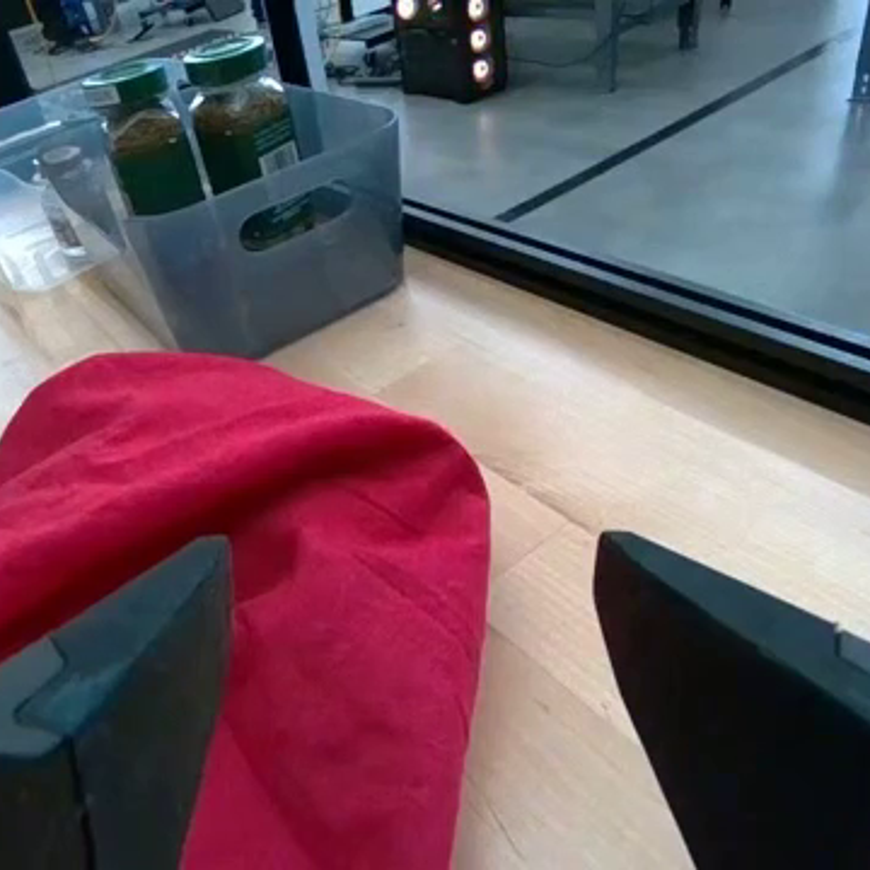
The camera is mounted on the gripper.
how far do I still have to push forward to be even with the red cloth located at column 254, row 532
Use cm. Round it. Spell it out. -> ten centimetres
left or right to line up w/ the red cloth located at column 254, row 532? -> left
